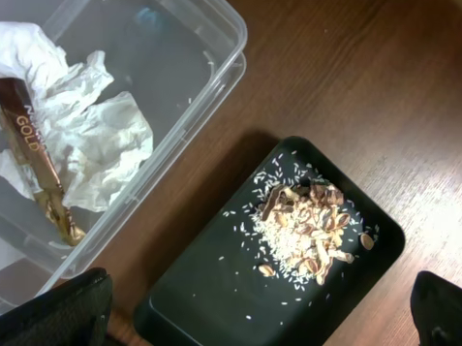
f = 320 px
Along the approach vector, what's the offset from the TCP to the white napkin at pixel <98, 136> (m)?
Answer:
around 0.237 m
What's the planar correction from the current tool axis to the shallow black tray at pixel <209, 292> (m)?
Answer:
0.060 m to the left and 0.212 m down
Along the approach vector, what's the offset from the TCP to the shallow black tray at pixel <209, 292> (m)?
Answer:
around 0.204 m
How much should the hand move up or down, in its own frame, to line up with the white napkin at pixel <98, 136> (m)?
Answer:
0.031 m down
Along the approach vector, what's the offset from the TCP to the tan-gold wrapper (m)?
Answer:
around 0.207 m
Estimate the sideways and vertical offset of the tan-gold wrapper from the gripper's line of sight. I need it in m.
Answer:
0.227 m to the left and 0.021 m up
